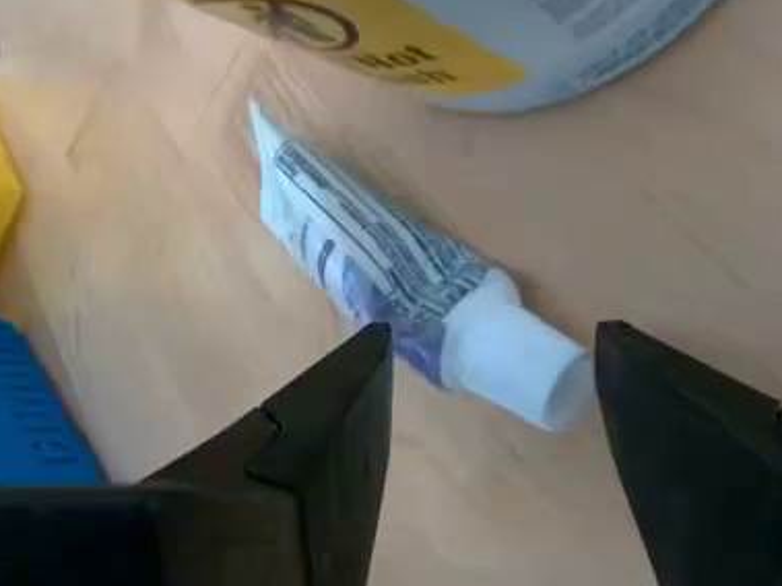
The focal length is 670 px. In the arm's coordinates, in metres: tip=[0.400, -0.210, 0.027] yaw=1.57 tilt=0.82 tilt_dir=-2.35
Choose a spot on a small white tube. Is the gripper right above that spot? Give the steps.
Small white tube: pixel (393, 285)
Where the gripper would land: (530, 350)
Offset right in the picture: about -0.031 m
Offset up in the picture: about 0.013 m
Picture right, in the arm's axes = (cos(yaw), sin(yaw)) = (cos(1.57), sin(1.57)) = (0.001, 1.000)
Picture up, in the arm's axes = (-sin(yaw), cos(yaw)) = (-1.000, 0.001)
Move = offset right * picture right + offset up * picture up = -0.031 * (0.001, 1.000) + 0.013 * (-1.000, 0.001) = (-0.013, -0.031) m
Target = tip + move = (0.400, -0.210) + (-0.013, -0.031) = (0.387, -0.241) m
Length of the move = sqrt((-0.013)^2 + (-0.031)^2) = 0.034 m
Lined up (within 0.02 m)? 0.034 >= 0.02, so no
